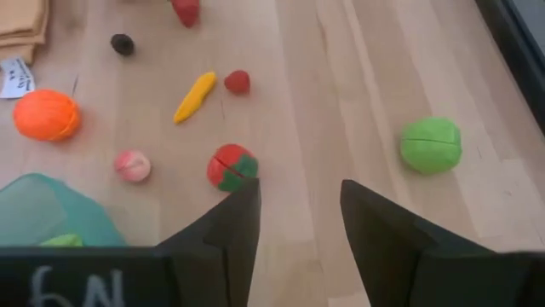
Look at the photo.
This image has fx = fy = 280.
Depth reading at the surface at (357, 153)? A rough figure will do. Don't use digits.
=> Twenty-seven centimetres.
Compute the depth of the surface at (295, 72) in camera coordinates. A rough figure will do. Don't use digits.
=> Thirty-one centimetres.
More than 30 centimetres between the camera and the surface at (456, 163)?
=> No.
